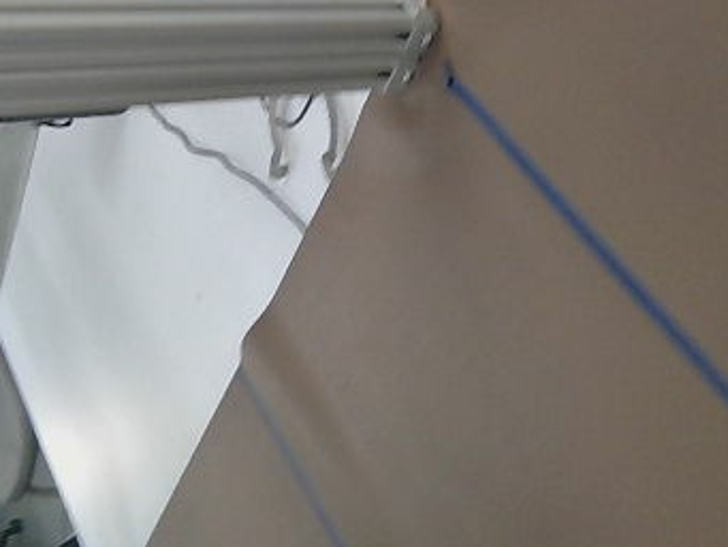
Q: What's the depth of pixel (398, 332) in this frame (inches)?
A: 30.4 inches
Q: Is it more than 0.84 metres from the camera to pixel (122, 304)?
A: yes
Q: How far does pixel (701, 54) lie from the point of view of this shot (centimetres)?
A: 54.2 centimetres
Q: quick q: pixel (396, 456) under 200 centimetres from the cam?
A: yes
